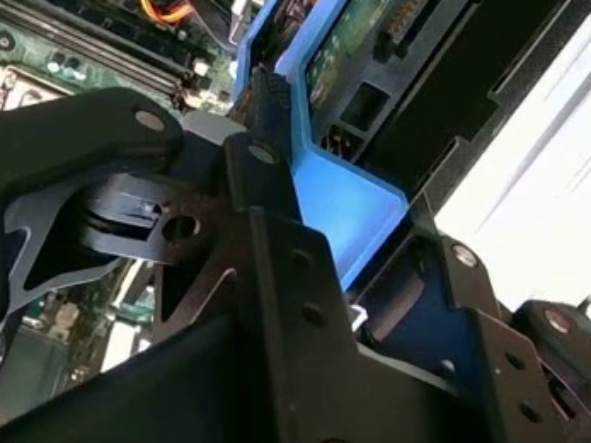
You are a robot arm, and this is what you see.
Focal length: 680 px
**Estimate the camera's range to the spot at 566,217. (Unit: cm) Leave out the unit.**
48.1

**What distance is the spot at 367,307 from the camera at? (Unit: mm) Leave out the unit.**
133

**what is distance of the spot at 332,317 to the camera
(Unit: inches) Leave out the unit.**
3.3

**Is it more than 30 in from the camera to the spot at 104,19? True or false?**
False.

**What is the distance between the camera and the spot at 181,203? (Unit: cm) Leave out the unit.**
10.6

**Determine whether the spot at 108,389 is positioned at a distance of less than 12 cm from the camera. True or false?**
True.

